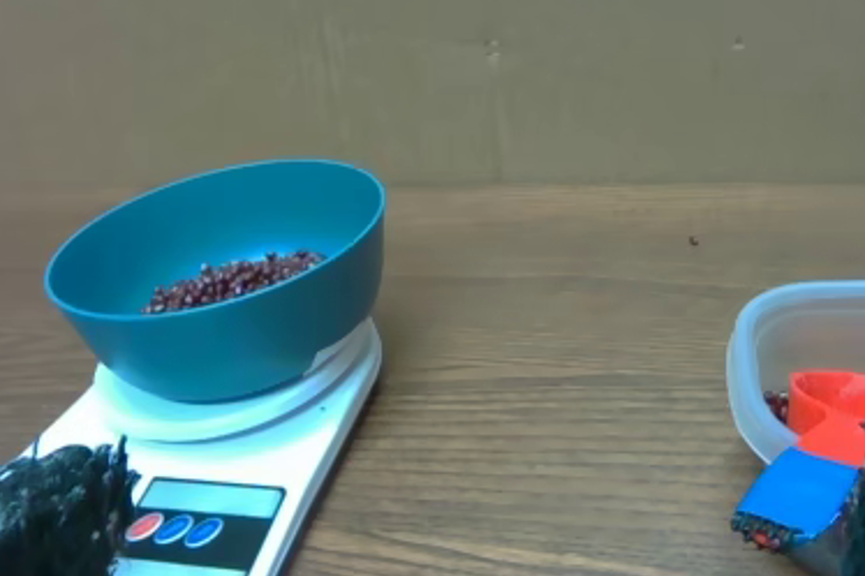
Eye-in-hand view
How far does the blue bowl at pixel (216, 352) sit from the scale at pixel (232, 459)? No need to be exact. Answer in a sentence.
It's about 54 mm.

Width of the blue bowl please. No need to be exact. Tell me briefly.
roughly 139 mm

